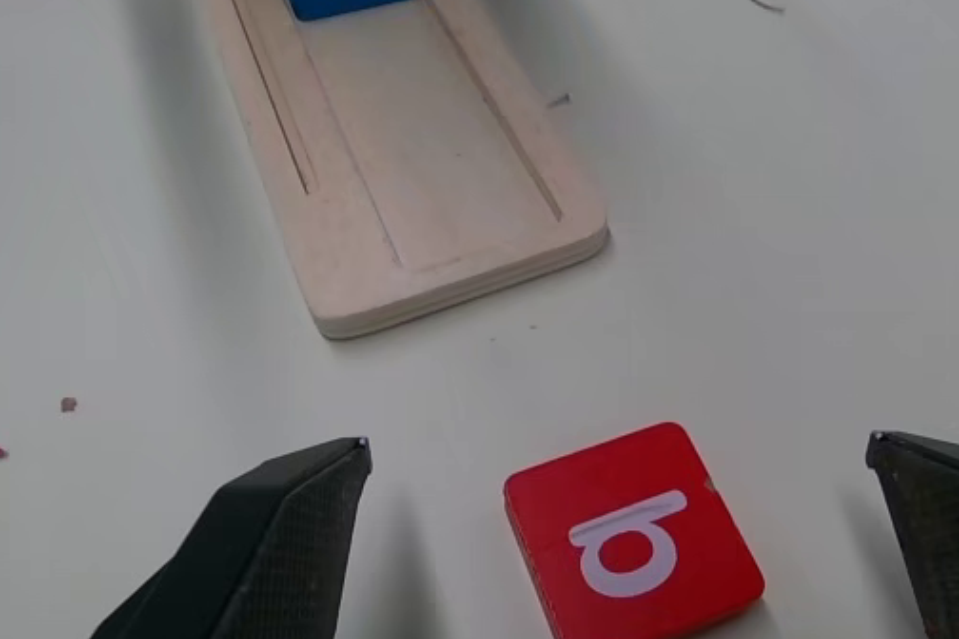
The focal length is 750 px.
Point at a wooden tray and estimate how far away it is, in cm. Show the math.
Pixel: (425, 185)
Endpoints: (252, 143), (509, 55)
Apparent size = sqrt((509 - 252)^2 + (143 - 55)^2) = 272 px
Physical size: about 6.3 cm
Distance from the camera = focal length * physical size / apparent size = 750 * 6.3 / 272 = 17.4 cm
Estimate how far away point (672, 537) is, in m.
0.111
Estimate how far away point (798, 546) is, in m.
0.123
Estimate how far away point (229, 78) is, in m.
0.175
